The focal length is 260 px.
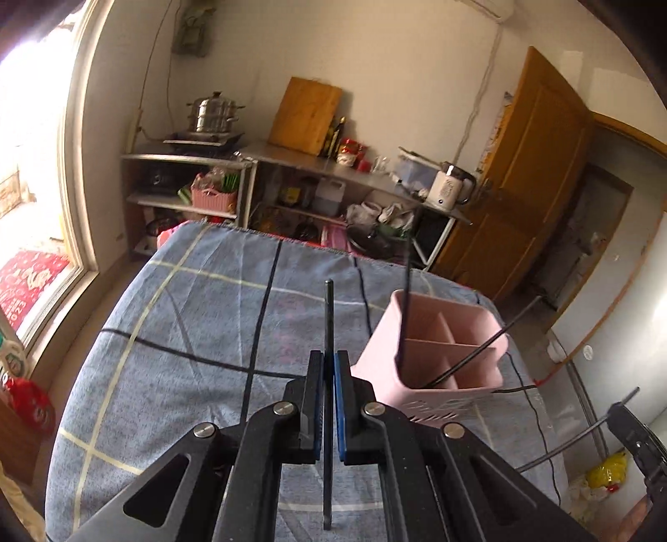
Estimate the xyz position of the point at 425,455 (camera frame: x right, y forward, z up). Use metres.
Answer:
(0.030, 0.065, -0.052)

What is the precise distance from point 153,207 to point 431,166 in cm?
159.6

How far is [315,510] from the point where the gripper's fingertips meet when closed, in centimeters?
18.3

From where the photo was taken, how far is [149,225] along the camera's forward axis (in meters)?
1.22

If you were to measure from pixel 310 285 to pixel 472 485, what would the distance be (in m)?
0.40

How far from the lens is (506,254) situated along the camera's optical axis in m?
1.43

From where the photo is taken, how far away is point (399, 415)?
0.247 ft

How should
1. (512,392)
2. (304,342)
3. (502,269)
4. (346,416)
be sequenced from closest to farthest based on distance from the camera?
(346,416) < (304,342) < (512,392) < (502,269)

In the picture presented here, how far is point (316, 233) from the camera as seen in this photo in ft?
5.14

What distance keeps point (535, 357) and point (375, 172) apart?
2.11 meters

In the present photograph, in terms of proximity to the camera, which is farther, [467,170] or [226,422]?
[467,170]

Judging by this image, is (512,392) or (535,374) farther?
(535,374)

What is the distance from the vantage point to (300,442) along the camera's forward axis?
0.07 meters

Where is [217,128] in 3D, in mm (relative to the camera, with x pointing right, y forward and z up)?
(-553, 978, 799)

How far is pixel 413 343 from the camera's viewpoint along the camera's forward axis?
0.23 metres

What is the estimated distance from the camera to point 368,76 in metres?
1.07

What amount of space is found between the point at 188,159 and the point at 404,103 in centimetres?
122.0

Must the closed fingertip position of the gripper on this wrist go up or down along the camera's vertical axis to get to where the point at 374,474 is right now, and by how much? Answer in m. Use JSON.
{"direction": "down", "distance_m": 0.163}

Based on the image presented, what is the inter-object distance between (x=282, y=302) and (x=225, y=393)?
16.9 cm

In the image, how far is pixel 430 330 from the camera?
0.28 m

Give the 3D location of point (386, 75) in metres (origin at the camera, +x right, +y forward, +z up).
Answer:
(0.324, 1.058, 1.247)

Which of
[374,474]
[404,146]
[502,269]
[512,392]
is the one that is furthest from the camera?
[502,269]

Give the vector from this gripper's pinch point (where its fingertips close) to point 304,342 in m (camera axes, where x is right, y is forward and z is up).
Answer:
(-0.034, 0.207, -0.033)

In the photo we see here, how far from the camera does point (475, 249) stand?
1408 mm

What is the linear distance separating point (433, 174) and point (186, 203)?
130.1cm

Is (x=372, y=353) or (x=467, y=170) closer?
(x=372, y=353)

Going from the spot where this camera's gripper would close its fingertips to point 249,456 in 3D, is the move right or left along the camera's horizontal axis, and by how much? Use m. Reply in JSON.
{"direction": "left", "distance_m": 0.022}
